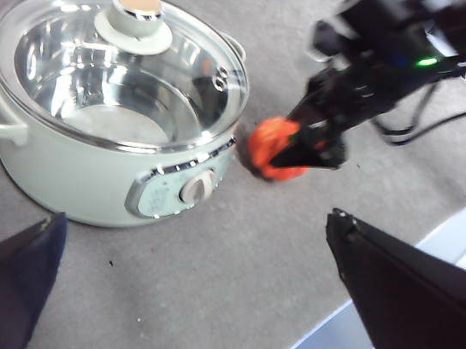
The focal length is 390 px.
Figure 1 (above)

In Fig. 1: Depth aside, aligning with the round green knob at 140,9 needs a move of 50 millimetres to the left and 64 millimetres up.
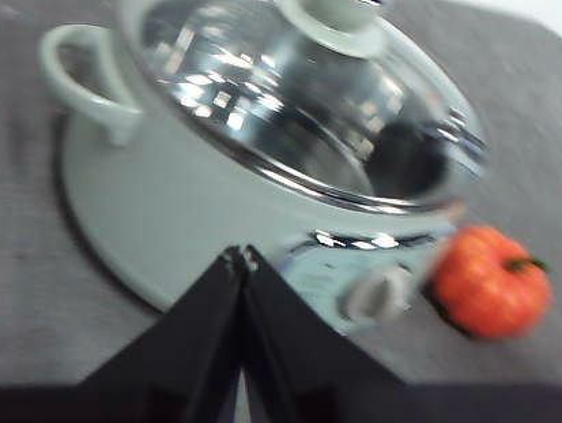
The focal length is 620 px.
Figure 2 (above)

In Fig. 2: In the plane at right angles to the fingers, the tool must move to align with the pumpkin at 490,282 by 174 millimetres to the right and 172 millimetres down.
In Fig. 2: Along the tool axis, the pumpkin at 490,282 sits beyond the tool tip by 255 millimetres.
